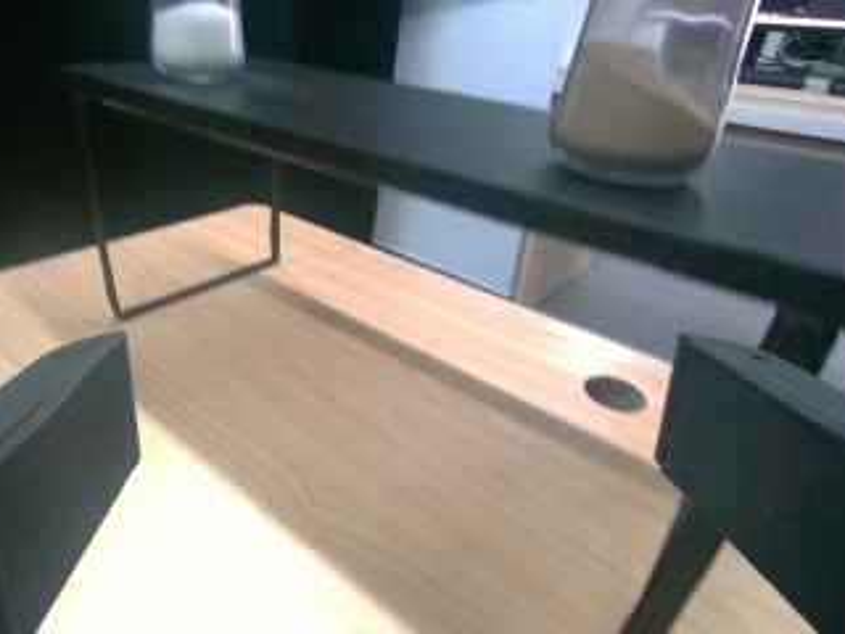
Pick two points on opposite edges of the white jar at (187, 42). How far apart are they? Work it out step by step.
Real span ≈ 7.3 cm
Edges: (151, 42), (241, 42)
Span in pixels = 241 − 151 = 90 px
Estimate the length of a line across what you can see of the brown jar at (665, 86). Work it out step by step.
Real span ≈ 6.8 cm
Edges: (572, 61), (727, 103)
Span in pixels = √((727 − 572)² + (103 − 61)²) = 161 px
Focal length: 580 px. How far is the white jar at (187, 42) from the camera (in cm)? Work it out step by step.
Depth = focal length × real span / span in pixels = 580 × 7.3 / 90 = 47.0 cm
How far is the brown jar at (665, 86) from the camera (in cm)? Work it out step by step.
Depth = focal length × real span / span in pixels = 580 × 6.8 / 161 = 24.5 cm
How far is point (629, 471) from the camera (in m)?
0.435
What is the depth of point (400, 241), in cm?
224.6
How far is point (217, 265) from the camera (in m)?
0.752
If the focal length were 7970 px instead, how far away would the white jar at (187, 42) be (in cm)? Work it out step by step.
Depth = focal length × real span / span in pixels = 7970 × 7.3 / 90 = 646.5 cm
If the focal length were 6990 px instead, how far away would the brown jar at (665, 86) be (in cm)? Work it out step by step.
Depth = focal length × real span / span in pixels = 6990 × 6.8 / 161 = 295.2 cm
